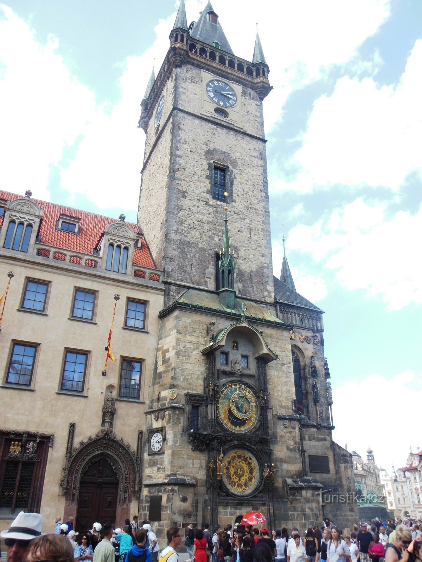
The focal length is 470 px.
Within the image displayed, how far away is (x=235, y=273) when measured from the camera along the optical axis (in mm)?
23922

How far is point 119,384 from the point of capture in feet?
62.5

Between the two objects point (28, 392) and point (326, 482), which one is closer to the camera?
point (28, 392)

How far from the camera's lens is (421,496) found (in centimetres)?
6850

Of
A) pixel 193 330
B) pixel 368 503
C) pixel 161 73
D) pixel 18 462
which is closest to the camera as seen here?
pixel 18 462

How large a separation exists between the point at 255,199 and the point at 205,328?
393 inches

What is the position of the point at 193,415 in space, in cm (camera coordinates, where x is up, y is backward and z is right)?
(-525, -1819, -67)

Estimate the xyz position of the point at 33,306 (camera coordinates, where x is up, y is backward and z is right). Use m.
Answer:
(-1.01, -18.75, -7.13)

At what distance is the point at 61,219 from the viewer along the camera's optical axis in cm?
2288

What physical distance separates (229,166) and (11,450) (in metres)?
18.3

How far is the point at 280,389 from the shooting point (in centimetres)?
2067

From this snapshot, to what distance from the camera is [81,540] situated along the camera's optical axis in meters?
16.4

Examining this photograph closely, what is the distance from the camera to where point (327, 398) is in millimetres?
23938

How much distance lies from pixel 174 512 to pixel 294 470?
559 centimetres

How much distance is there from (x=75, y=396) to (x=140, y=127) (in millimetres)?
22195

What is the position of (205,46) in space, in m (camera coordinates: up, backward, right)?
(14.81, -29.34, -0.34)

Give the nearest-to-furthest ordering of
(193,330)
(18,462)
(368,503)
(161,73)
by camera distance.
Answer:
(18,462) → (193,330) → (368,503) → (161,73)

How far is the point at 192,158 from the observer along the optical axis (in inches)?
1013

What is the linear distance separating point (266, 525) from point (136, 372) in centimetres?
777

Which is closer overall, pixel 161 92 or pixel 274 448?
pixel 274 448

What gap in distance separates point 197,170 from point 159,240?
4703mm

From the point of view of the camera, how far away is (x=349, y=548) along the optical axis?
10977 millimetres

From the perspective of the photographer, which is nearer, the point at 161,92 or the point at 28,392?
the point at 28,392
